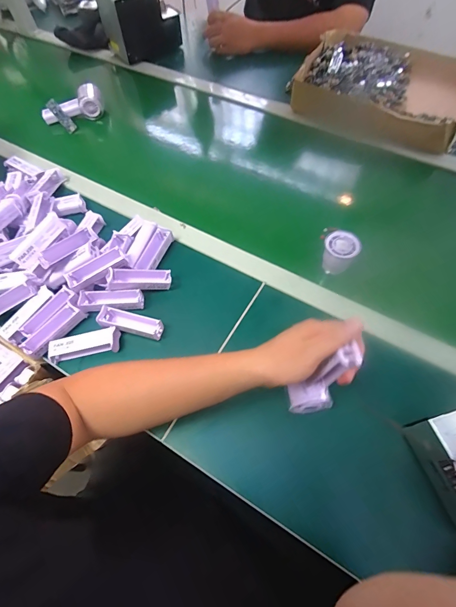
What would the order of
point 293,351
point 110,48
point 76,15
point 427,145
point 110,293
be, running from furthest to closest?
point 76,15, point 110,48, point 427,145, point 110,293, point 293,351

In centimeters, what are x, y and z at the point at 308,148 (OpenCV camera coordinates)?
(55.9, -107.6, 228.5)

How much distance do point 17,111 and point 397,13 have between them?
193.1 centimetres

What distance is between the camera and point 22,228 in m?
0.62

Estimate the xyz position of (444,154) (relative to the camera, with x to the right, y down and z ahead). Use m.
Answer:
(0.470, -0.323, 0.713)

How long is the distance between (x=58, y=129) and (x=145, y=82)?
1.08 meters

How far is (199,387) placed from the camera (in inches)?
15.06

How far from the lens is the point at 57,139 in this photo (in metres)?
1.86

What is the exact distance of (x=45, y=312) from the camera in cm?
53.3

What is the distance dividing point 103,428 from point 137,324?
171mm

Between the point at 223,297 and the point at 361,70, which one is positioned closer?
the point at 223,297

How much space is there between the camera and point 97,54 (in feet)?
3.23

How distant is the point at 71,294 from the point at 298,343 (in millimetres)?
384

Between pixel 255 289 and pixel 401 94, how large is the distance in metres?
0.64

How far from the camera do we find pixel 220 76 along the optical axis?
38.20 inches

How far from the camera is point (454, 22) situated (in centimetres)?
151.8

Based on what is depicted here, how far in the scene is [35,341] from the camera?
511 mm

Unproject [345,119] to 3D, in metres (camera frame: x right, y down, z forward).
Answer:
(0.272, -0.426, 0.759)

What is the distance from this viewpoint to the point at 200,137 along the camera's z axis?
128.6 cm

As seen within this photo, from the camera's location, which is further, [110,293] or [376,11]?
[376,11]

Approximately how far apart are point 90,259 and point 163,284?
126 millimetres

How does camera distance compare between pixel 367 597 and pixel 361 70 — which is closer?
pixel 367 597

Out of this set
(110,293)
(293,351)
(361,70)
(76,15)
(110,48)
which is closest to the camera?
(293,351)
